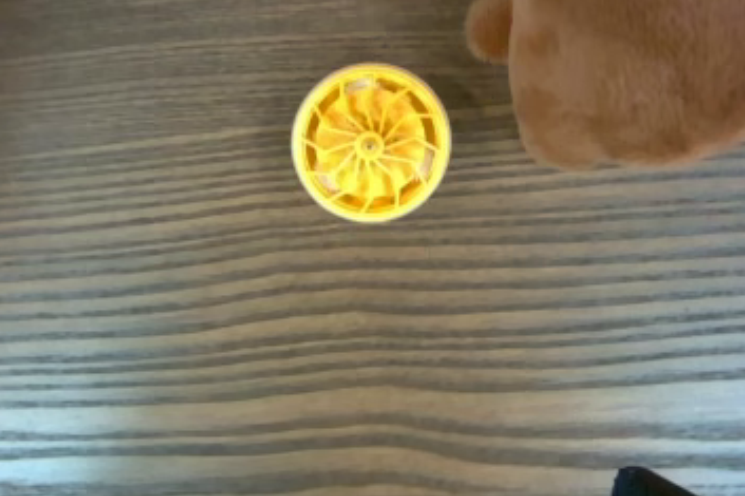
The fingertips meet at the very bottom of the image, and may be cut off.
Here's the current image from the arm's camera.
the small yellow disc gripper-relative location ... Right: 27 millimetres, up: 13 millimetres, forward: 144 millimetres.
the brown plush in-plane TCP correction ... Right: 94 millimetres, up: 51 millimetres.
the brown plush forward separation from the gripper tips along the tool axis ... 92 millimetres.
